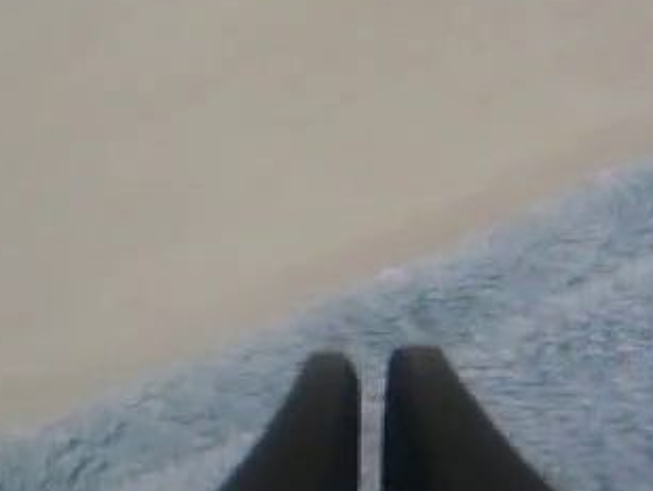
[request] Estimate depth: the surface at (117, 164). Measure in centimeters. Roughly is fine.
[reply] About 23 cm.
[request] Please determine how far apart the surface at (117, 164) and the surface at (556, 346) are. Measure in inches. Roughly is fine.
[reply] Estimated: 4 in.
